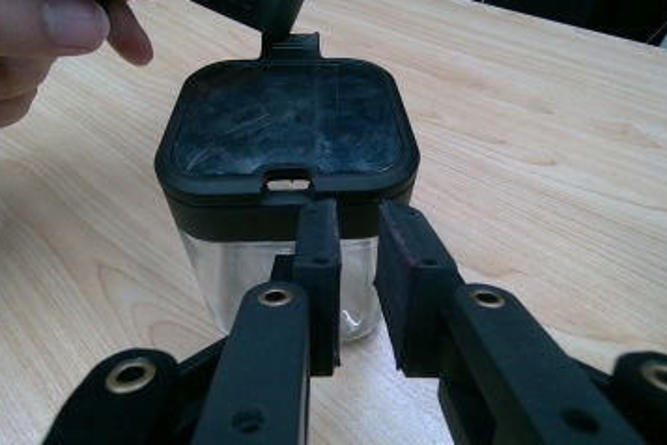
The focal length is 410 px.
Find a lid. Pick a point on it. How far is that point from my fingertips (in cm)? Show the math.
Where the fingertips would meet: pixel (356, 244), depth ≈ 11.2 cm
Lid: pixel (288, 135), depth ≈ 11.5 cm
Forward = object depth − fingertip depth = 11.5 − 11.2 = 0.3 cm
Right of the fingertips ≈ -1.9 cm
Down from the fingertips ≈ -3.1 cm
Straight-line distance = √(forward² + right² + down²) = √(0.3² + (-1.9)² + (-3.1)²) = 3.6 cm
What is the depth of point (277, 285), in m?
0.07
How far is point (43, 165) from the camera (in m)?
0.24
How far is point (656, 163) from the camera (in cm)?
24.9
